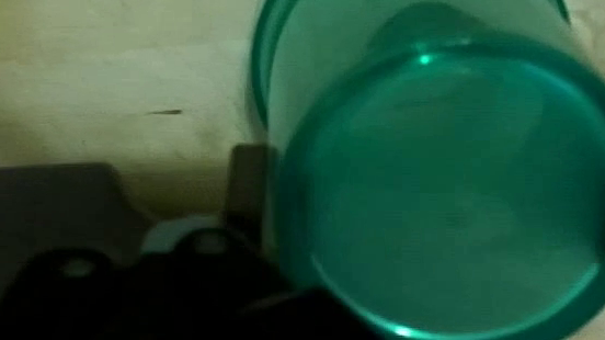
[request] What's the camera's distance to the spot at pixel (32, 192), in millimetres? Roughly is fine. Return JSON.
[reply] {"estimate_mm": 268}
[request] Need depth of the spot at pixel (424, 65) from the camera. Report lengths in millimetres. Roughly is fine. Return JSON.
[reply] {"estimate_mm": 135}
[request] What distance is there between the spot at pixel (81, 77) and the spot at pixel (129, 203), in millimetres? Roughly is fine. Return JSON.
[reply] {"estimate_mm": 48}
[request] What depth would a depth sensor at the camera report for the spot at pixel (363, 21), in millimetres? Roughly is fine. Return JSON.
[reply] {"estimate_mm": 154}
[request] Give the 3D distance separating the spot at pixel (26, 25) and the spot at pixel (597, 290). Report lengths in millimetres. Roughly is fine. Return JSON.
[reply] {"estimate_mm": 203}
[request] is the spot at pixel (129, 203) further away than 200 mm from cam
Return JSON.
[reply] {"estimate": true}
